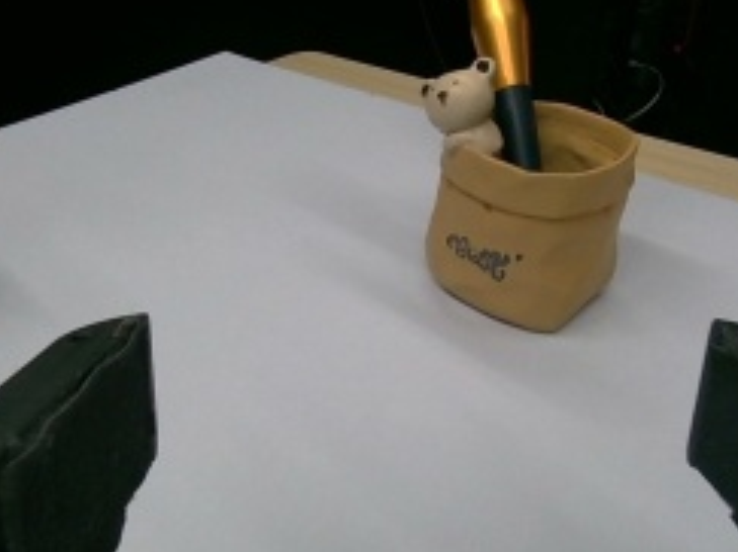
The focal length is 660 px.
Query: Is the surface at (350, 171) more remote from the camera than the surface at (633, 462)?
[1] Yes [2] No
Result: [1]
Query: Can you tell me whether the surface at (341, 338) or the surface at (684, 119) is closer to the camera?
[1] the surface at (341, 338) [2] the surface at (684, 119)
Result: [1]
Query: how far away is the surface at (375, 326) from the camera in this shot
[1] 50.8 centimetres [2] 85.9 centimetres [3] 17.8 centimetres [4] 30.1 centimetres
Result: [4]
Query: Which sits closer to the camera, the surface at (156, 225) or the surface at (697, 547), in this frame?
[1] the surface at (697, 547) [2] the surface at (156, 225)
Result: [1]
